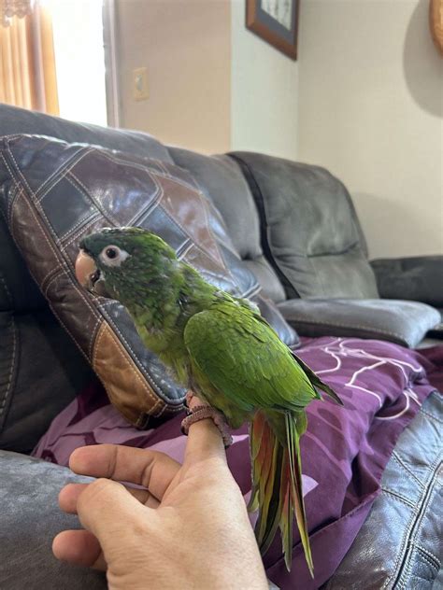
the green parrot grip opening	76 mm.
